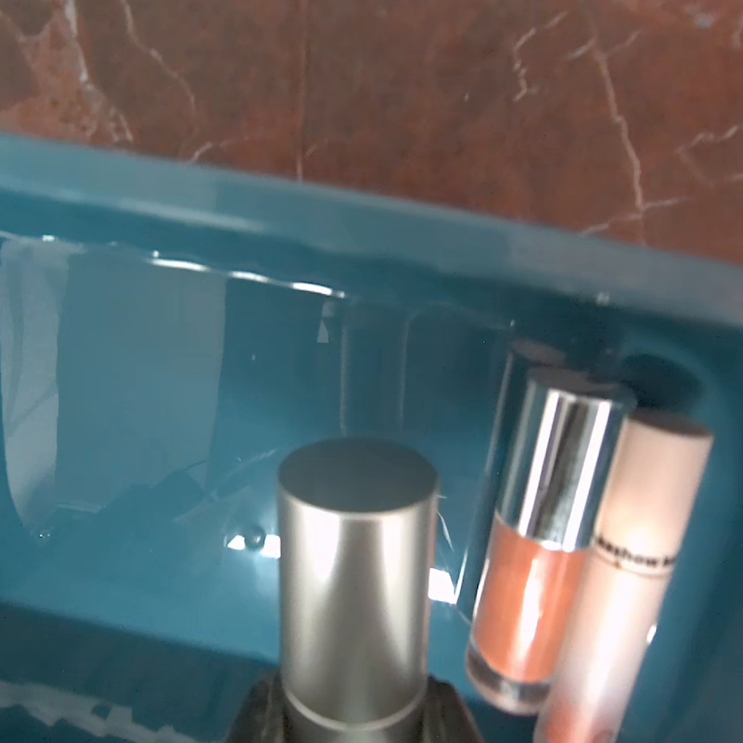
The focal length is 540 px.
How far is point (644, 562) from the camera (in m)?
0.118
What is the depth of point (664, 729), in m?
0.140
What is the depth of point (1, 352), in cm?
13.6
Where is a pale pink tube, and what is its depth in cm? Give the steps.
Location: (665, 444)
Opposite edges: (580, 588), (659, 611)
Size in the image = √((659 - 580)² + (611 - 588)²) = 82 px
Real size ≈ 1.8 cm
Distance from the camera = focal length × real size / size in the image = 540 × 1.8 / 82 = 11.9 cm
